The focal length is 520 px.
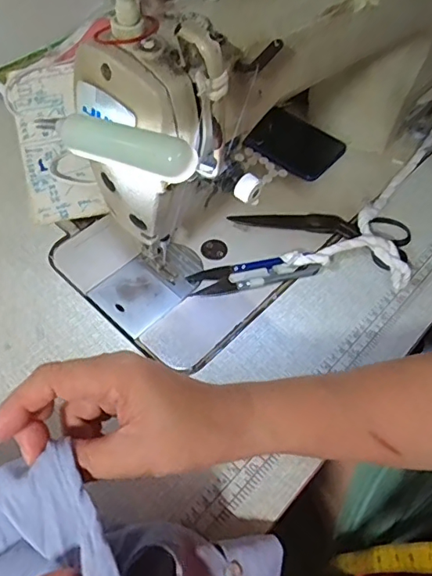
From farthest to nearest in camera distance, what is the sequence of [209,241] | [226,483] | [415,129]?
[415,129] > [209,241] > [226,483]

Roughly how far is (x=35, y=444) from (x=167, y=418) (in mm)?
67

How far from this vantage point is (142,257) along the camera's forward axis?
477mm

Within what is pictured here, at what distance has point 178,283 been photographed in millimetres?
465

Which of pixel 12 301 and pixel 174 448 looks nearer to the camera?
pixel 174 448

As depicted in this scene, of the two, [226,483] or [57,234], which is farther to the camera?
[57,234]

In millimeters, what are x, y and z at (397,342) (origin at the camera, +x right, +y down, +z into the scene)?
(154, 46, 442)

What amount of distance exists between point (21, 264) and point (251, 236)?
0.210 m

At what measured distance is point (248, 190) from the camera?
1.183 feet

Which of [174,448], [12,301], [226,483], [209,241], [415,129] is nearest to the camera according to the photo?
[174,448]

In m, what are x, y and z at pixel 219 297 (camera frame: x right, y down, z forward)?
(0.004, 0.008, 0.455)

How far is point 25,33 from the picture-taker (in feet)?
1.950

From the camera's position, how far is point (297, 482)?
1.230ft

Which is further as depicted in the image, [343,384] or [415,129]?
[415,129]

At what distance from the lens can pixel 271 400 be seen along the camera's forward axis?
30.6 cm

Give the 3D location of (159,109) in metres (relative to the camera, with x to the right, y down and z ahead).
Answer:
(-0.031, -0.099, 0.285)

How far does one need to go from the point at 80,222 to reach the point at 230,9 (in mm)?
254

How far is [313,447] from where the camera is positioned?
1.025 ft

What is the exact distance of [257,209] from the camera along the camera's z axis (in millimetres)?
520

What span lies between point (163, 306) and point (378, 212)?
0.232 metres

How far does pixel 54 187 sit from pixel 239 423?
0.333 m

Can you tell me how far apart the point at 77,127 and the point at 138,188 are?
6.1cm

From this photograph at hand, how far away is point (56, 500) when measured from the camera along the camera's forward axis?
0.271 meters
